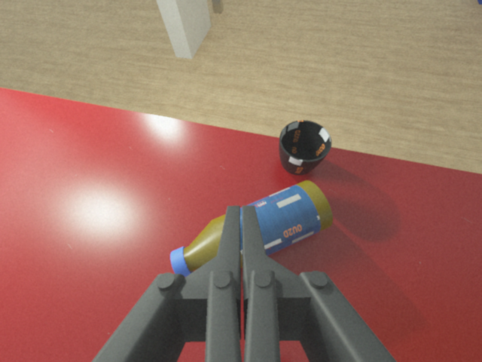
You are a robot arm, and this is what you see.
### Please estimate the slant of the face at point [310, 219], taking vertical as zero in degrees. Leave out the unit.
56

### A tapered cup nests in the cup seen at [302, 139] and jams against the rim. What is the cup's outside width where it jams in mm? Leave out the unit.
61

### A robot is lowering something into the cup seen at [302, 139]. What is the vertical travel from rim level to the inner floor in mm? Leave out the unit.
49

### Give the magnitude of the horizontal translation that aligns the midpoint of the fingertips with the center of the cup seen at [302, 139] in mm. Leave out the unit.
153

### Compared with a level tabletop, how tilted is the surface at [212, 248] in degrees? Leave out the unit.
28

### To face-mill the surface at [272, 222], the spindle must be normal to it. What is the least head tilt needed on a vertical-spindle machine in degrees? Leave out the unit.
10

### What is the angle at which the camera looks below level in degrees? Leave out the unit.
64

